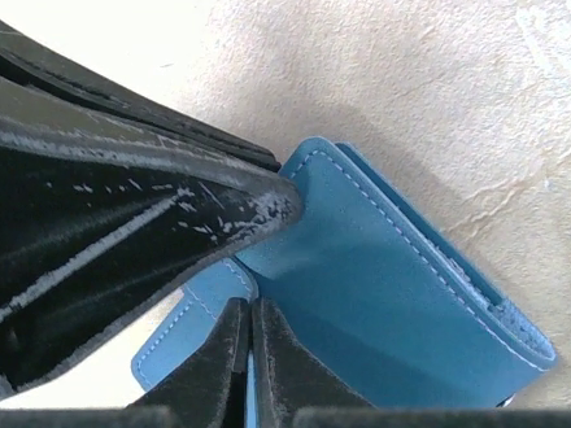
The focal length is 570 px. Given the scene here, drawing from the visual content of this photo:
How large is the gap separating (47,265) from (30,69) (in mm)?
37

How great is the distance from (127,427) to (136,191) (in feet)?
0.275

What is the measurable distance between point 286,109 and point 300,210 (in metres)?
0.035

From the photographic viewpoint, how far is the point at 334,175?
0.134 meters

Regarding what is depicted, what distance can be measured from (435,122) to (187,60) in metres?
0.078

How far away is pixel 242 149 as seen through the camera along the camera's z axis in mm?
134

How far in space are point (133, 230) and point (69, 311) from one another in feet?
0.080

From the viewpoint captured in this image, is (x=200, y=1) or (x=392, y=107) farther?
(x=200, y=1)

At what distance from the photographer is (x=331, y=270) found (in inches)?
5.38

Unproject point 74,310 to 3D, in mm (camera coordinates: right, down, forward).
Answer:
(-47, 21, 121)

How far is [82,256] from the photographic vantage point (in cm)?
11.0

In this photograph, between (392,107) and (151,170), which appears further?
(392,107)

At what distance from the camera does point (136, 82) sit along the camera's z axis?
0.604ft

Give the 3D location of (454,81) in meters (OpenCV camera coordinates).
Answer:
(0.039, -0.031, 0.135)

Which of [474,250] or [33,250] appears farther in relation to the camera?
[474,250]

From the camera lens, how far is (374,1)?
14.1cm

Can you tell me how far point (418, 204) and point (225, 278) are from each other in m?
0.053

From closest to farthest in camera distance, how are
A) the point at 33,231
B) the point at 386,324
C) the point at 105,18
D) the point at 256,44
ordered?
the point at 33,231 → the point at 386,324 → the point at 256,44 → the point at 105,18

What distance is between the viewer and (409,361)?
0.131 metres

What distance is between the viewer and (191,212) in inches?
4.78

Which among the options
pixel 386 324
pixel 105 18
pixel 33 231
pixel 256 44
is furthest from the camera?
pixel 105 18

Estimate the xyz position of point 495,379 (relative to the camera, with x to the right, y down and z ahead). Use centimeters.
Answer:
(4.6, 3.6, 12.4)

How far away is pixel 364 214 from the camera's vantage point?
0.431ft
